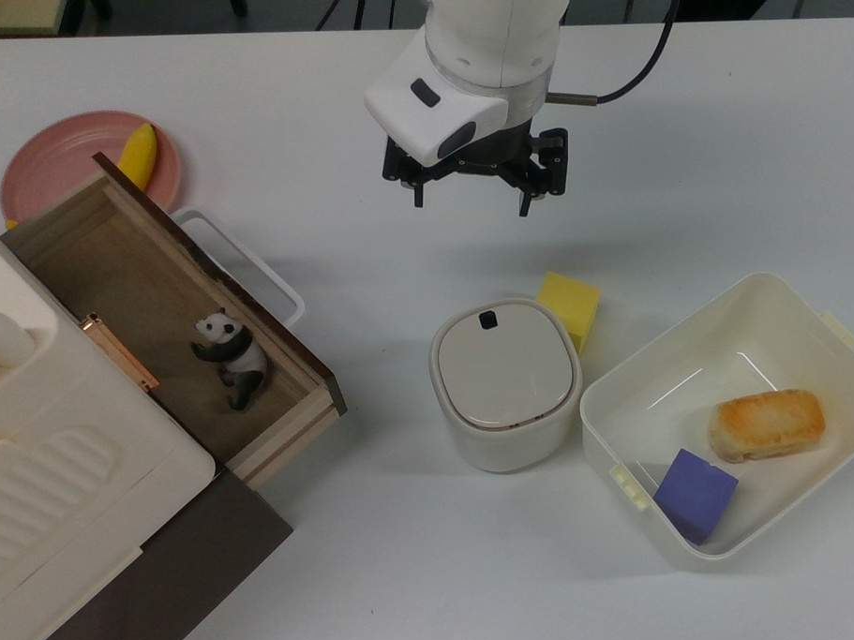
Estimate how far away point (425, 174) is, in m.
0.673
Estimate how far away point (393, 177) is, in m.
0.683
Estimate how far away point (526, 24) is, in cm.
47.7
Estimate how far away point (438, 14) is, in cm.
49.6
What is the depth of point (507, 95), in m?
0.535
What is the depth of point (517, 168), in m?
0.688
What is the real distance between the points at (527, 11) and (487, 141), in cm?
13.6
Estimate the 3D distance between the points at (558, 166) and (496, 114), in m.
0.128
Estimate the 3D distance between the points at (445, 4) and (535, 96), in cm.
9.8
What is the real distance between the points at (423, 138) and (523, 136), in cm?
10.4
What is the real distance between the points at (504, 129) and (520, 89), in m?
0.055
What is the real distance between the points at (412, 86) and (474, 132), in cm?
4.9
